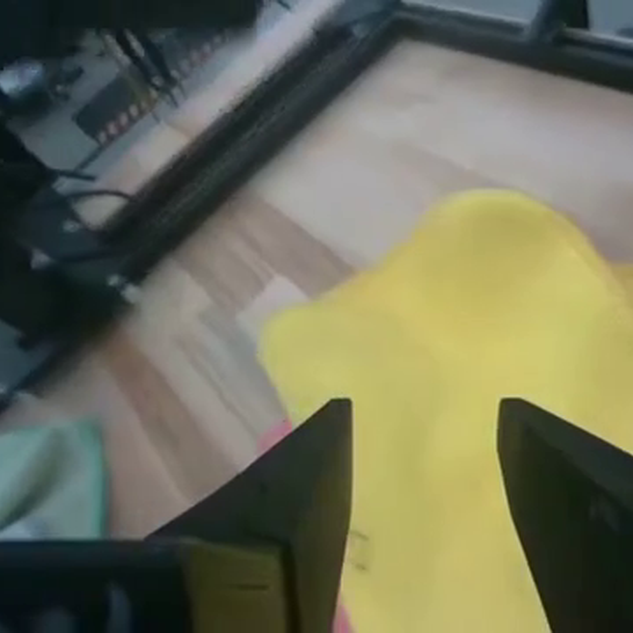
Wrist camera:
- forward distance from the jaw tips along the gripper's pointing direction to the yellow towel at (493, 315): 94 millimetres.
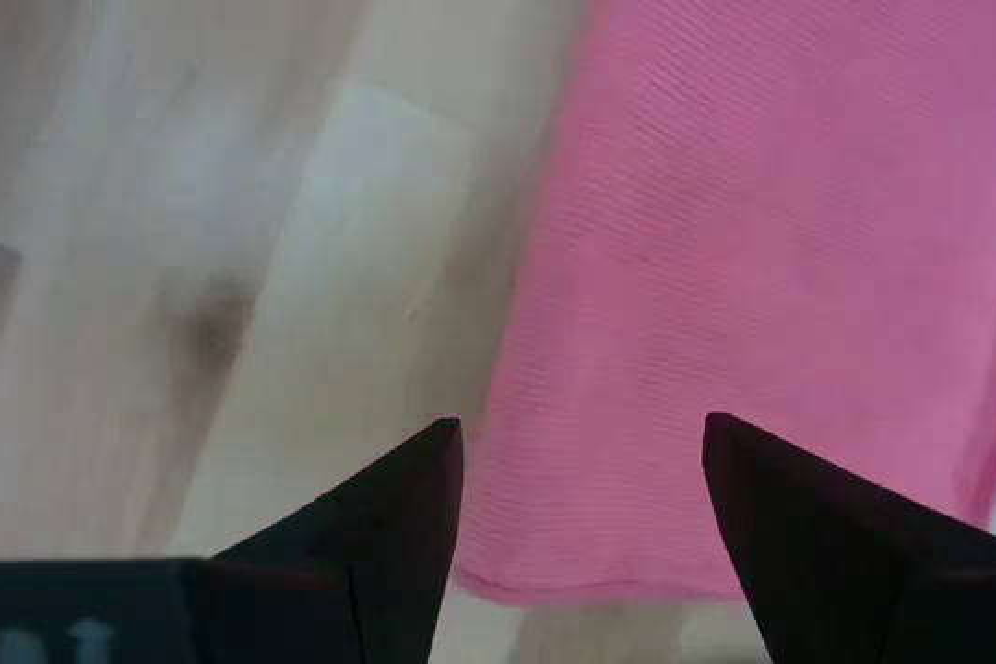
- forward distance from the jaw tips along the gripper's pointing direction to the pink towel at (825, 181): 61 millimetres.
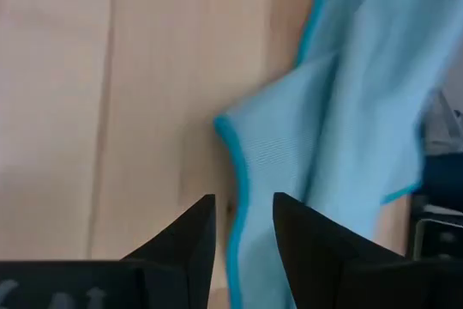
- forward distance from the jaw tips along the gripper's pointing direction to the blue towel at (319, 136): 89 millimetres.
